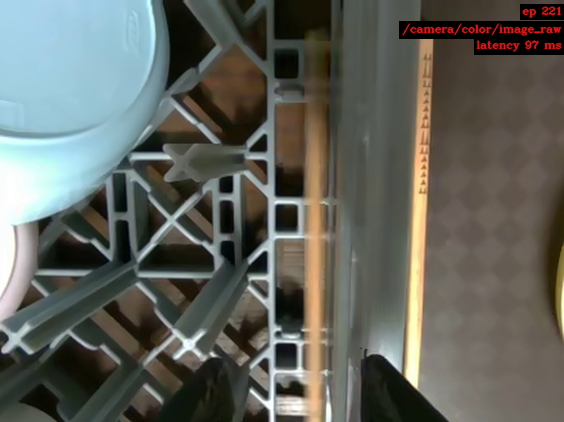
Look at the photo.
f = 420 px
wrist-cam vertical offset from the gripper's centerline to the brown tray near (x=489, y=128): 31 mm up.
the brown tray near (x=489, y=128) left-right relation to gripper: Right.
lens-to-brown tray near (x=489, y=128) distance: 190 mm.
